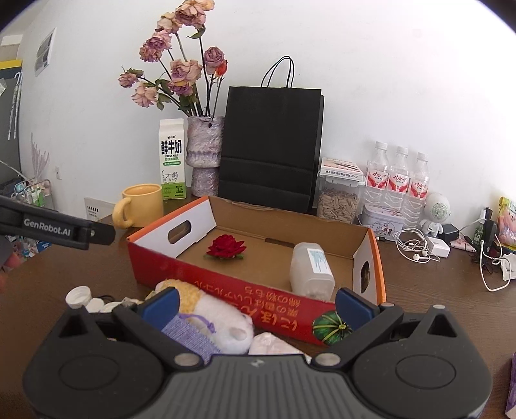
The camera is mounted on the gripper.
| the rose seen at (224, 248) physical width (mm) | 51 |
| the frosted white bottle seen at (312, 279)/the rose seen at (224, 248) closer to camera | frosted white bottle |
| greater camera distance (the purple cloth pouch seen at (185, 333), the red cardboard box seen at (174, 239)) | red cardboard box |
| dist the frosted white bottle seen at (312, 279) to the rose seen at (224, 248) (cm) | 17 |
